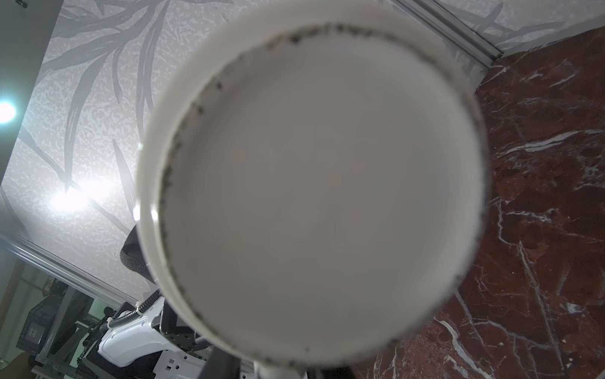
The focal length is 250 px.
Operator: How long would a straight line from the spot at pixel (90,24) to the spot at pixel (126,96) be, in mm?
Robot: 171 millimeters
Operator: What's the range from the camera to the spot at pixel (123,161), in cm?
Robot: 62.0 centimeters
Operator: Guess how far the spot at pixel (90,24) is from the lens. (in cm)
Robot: 54.3 centimeters
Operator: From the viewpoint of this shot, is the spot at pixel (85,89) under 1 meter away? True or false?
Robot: True
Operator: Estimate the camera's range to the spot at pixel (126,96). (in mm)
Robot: 588 millimeters
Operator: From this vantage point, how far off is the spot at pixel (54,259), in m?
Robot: 0.645 meters
